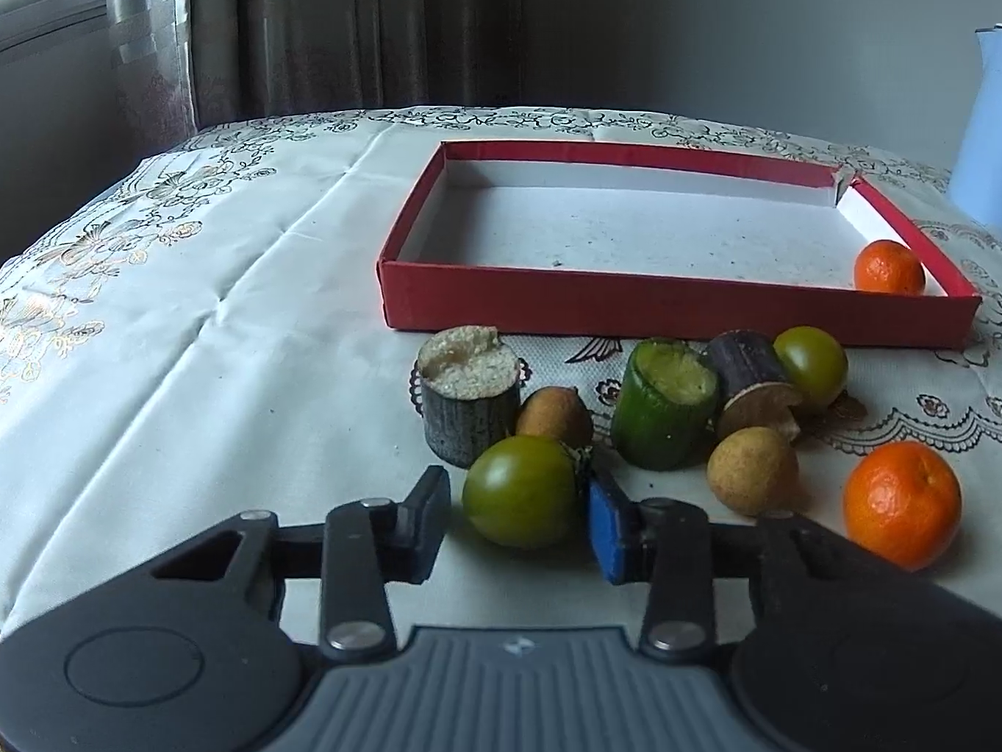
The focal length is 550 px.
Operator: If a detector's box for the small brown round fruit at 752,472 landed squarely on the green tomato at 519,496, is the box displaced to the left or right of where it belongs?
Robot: left
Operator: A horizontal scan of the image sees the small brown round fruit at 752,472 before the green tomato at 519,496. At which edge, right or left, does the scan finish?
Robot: left
